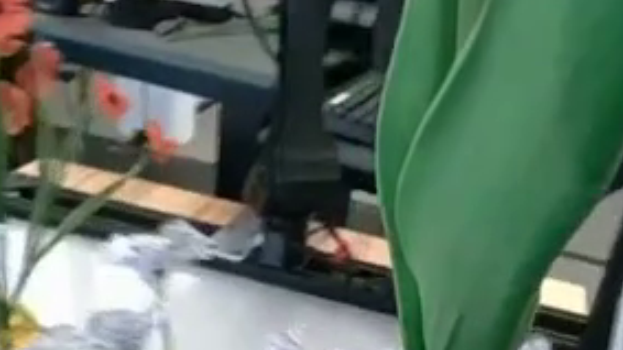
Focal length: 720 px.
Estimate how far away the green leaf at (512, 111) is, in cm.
7.2
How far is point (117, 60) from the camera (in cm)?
105.9
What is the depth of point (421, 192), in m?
0.081
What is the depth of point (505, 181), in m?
0.072
